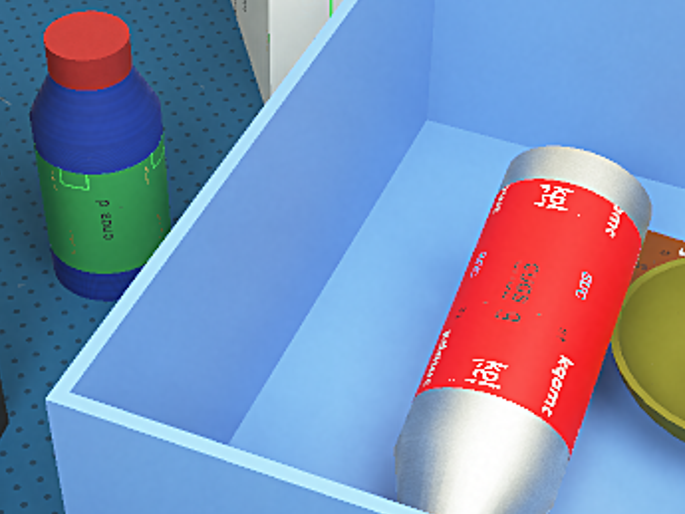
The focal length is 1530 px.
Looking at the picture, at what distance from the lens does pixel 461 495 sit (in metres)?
0.47

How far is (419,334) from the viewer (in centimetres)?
58.3

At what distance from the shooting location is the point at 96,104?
542mm

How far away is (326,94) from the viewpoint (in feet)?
1.76

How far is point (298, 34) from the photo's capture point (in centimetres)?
64.8

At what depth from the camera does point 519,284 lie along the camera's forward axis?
504 mm
